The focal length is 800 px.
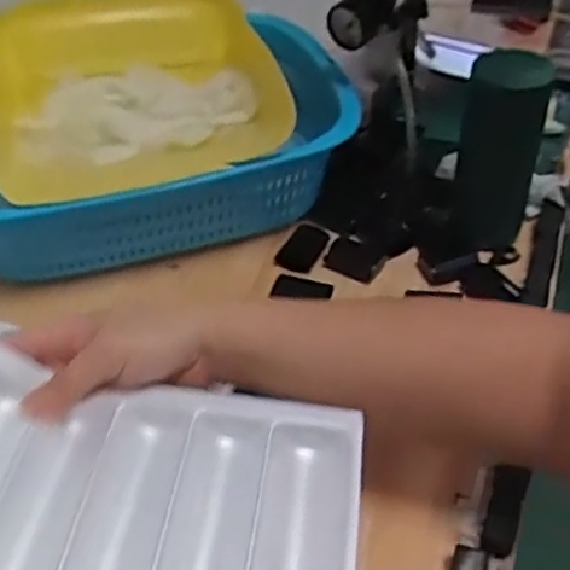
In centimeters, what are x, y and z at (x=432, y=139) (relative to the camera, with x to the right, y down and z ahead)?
(14.3, -14.1, 77.7)

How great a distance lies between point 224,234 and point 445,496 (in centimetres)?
29.7

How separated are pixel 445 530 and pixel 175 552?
0.590 ft

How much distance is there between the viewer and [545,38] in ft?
3.26

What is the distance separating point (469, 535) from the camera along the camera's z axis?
1.681 feet

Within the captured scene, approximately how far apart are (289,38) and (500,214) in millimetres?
274

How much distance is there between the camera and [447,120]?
30.39 inches

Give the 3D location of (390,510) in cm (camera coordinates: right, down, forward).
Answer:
(6.9, 14.7, 52.1)

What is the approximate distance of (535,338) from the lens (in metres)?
0.44

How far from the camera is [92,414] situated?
46.1 cm

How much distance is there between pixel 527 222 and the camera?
731 mm

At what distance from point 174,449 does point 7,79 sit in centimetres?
47.6

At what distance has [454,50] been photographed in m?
0.93

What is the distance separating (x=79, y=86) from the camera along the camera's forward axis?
30.99 inches

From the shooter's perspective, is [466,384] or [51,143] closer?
[466,384]

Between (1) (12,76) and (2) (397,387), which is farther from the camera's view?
(1) (12,76)

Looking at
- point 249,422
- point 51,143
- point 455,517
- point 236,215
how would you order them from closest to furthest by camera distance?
point 249,422
point 455,517
point 236,215
point 51,143

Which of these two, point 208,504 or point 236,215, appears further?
point 236,215

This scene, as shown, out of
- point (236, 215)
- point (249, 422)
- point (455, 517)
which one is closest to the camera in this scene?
point (249, 422)

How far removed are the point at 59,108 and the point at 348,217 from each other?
300 millimetres

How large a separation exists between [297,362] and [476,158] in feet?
1.23

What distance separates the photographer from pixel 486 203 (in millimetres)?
763

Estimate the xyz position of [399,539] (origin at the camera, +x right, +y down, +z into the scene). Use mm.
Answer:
(72, 161, 504)
